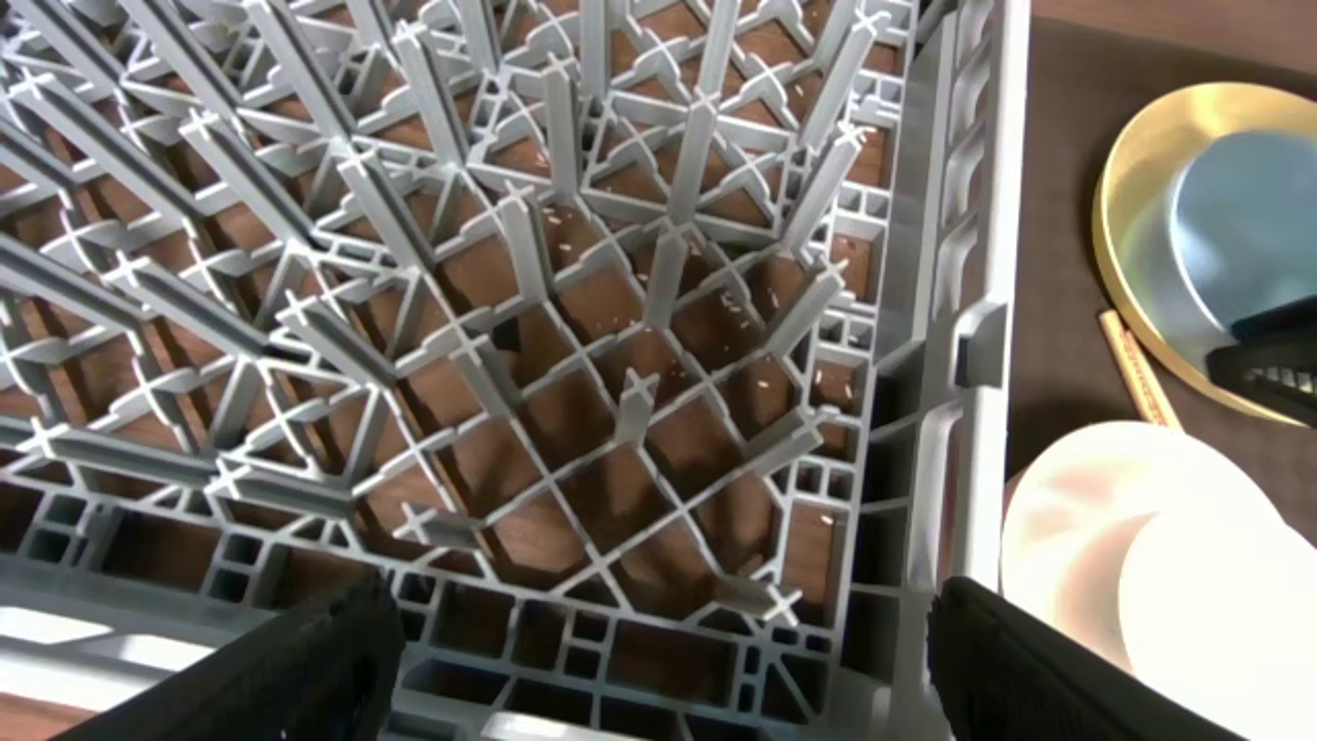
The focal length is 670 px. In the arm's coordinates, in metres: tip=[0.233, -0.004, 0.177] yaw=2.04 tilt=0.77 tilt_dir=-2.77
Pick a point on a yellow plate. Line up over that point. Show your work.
Yellow plate: pixel (1190, 116)
Spot straight below the gripper: (615, 590)
Offset right in the picture ≈ 0.298 m
Offset up in the picture ≈ 0.243 m
Picture right, in the arm's axes = (cos(yaw), sin(yaw)) = (cos(2.04), sin(2.04)) = (-0.452, 0.892)
Picture up, in the arm's axes = (-sin(yaw), cos(yaw)) = (-0.892, -0.452)
Move = offset right · picture right + offset up · picture up = 0.298 · (-0.452, 0.892) + 0.243 · (-0.892, -0.452) = (-0.351, 0.156) m
Target = tip + move = (0.233, -0.004) + (-0.351, 0.156) = (-0.118, 0.152) m
Length of the move = √((-0.351)² + 0.156²) = 0.384 m
Already lined up (within 0.02 m)? 0.384 ≥ 0.02, so no
